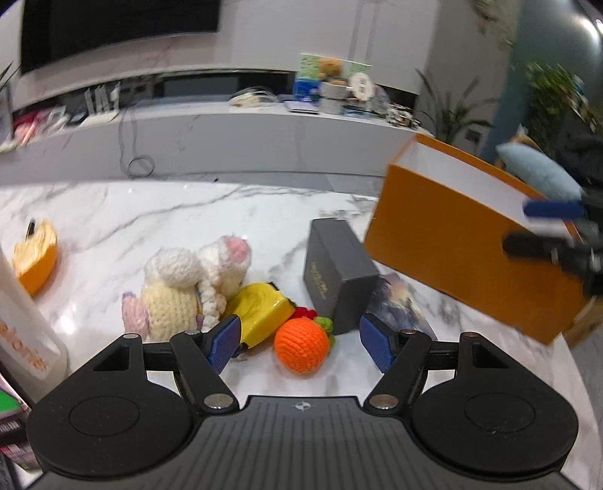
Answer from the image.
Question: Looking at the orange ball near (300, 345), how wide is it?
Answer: 4.2 cm

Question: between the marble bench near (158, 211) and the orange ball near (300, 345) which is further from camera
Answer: the marble bench

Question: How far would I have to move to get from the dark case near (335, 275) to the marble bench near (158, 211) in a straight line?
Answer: 27.1 cm

